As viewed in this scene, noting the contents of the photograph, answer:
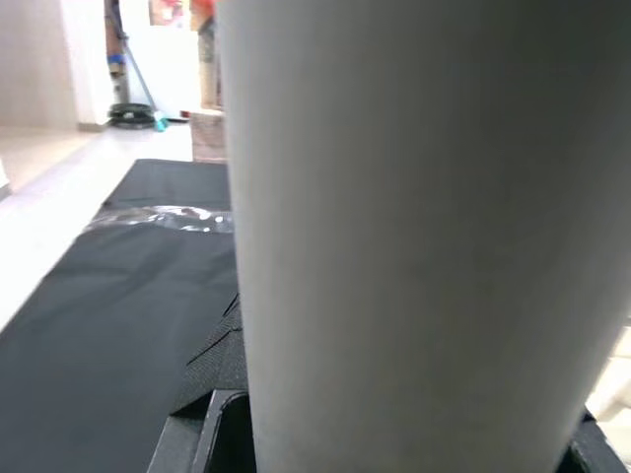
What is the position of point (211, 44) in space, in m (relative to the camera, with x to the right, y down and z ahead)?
(-0.265, -0.472, 1.014)

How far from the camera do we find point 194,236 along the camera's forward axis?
0.447 m

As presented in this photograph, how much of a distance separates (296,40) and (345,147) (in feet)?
0.039

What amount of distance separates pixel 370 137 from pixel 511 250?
0.020 m

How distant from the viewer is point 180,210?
500mm

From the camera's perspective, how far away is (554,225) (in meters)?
0.042

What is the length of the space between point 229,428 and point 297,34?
58 millimetres

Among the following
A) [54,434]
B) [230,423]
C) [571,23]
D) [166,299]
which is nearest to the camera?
[571,23]

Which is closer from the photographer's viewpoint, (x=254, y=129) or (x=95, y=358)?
(x=254, y=129)

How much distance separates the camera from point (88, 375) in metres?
0.276

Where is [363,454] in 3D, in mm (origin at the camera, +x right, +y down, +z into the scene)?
(7, 33, 58)

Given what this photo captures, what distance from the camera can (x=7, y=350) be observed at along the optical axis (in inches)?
11.30

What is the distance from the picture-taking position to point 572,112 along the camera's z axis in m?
0.039

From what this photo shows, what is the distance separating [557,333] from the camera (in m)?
0.048

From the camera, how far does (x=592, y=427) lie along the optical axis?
0.065m

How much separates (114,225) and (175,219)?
6.6 centimetres

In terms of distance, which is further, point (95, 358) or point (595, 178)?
point (95, 358)

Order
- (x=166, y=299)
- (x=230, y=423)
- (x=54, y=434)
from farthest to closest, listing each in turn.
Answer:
(x=166, y=299) > (x=54, y=434) > (x=230, y=423)

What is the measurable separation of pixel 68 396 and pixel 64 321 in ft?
0.254

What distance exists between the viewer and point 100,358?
0.290 m

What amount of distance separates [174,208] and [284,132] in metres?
0.492

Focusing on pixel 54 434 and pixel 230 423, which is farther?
pixel 54 434

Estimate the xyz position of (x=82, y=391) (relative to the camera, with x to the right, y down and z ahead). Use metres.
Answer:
(-0.155, 0.108, 0.264)
